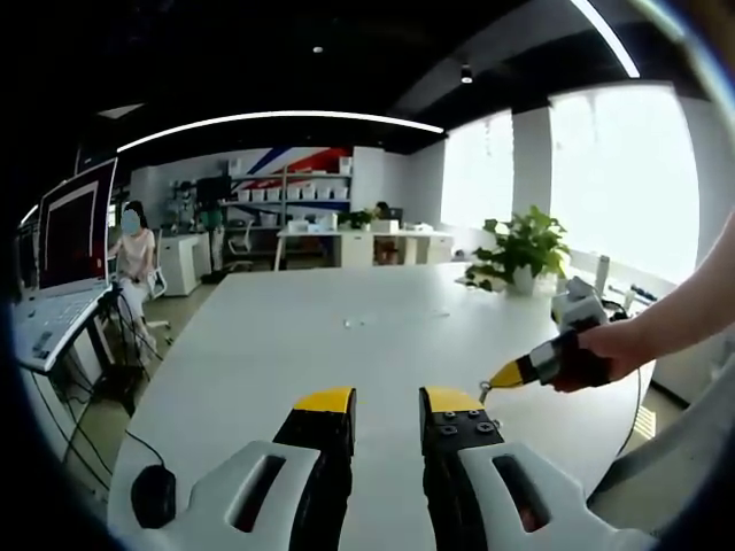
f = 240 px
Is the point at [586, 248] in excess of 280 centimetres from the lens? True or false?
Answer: false
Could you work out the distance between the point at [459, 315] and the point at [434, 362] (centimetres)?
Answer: Somewhere around 26.0 centimetres.
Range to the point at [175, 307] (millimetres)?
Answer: 2235 millimetres, roughly.
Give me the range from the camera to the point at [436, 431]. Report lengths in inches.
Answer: It's about 2.8 inches away.
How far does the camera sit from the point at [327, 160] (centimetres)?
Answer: Maybe 524.3 centimetres.
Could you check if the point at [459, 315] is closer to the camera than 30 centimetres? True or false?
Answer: false
